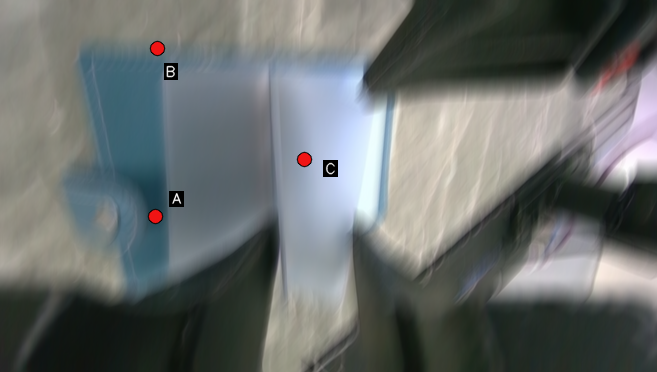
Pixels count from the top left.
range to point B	13.0 cm
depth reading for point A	14.0 cm
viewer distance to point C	13.7 cm
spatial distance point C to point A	6.7 cm
